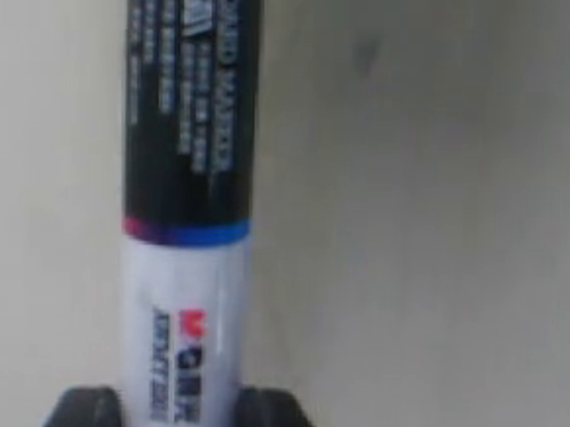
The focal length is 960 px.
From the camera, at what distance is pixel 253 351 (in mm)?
148

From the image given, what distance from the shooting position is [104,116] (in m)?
0.138

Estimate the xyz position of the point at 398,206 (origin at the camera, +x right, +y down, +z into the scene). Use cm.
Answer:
(1.6, -0.1, 13.9)

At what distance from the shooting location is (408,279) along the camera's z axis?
0.466 feet

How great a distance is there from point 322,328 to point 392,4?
0.158 ft

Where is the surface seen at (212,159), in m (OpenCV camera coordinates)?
(-0.007, -0.005, 0.097)

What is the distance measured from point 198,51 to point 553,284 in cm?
7.0

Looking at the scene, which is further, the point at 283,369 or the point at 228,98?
the point at 283,369

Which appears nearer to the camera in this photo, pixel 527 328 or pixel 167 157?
pixel 167 157

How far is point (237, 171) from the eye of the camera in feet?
0.326

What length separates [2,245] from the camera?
147 millimetres

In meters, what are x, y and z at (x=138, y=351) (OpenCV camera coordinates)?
(-0.016, 0.015, 0.105)

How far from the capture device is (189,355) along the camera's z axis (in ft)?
0.339

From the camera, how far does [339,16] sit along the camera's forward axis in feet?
0.429

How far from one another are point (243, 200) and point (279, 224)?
40mm

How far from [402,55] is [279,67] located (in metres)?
0.017

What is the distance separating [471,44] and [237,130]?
0.046 metres

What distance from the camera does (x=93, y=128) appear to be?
0.456ft

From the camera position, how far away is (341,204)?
0.139m

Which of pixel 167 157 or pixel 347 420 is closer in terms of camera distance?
pixel 167 157

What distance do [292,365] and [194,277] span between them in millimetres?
51
